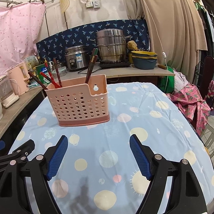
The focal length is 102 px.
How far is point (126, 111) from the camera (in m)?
0.366
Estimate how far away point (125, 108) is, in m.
0.383
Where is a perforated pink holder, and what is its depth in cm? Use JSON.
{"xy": [80, 105], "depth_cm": 29.7}
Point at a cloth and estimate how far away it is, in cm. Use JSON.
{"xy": [155, 131], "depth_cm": 26.8}
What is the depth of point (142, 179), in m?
0.171
